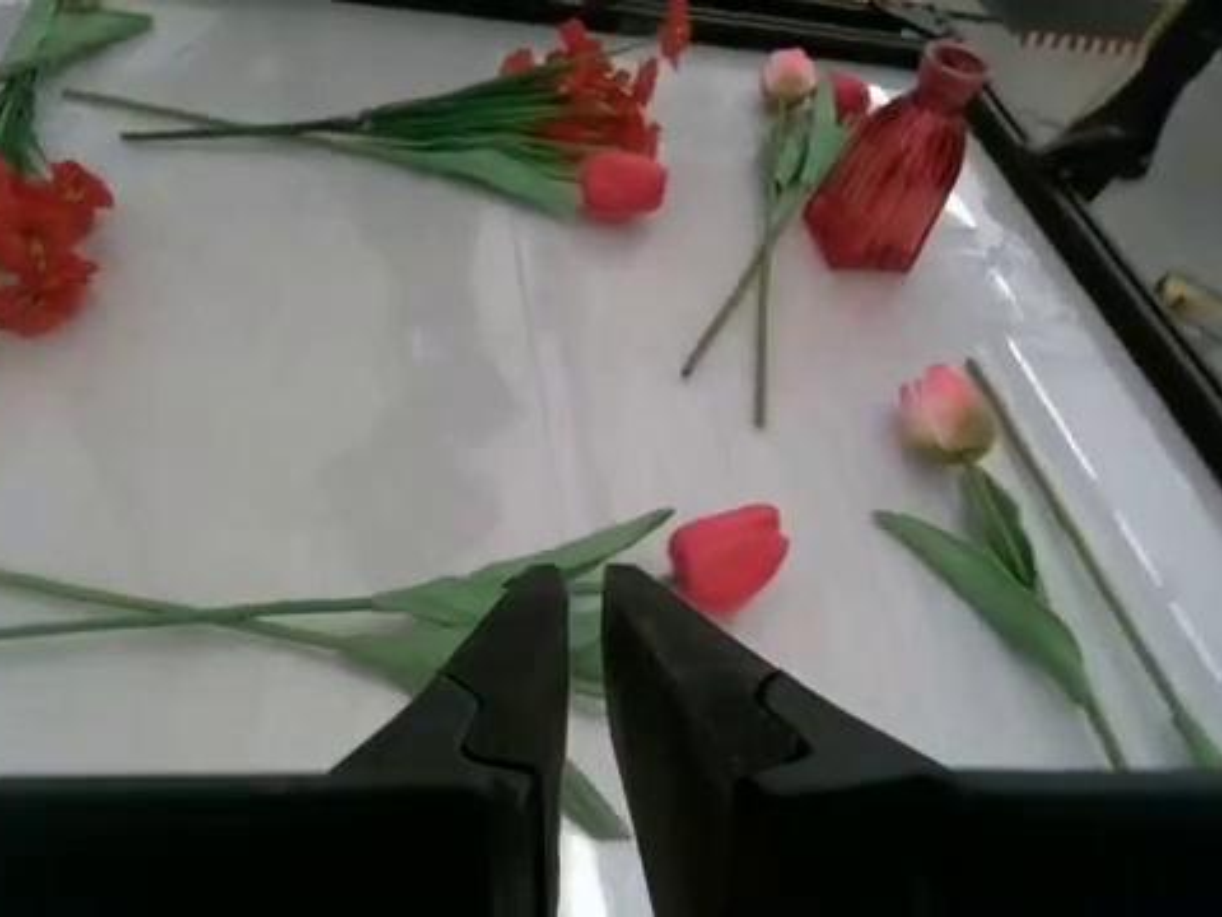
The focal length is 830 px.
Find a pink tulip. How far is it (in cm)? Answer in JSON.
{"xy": [948, 431], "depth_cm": 36.5}
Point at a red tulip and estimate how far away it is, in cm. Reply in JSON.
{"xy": [729, 546], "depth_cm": 30.1}
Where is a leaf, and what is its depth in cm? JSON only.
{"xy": [1029, 625], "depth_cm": 32.2}
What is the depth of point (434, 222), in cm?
44.8
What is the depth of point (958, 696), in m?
0.310
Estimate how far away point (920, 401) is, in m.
0.377
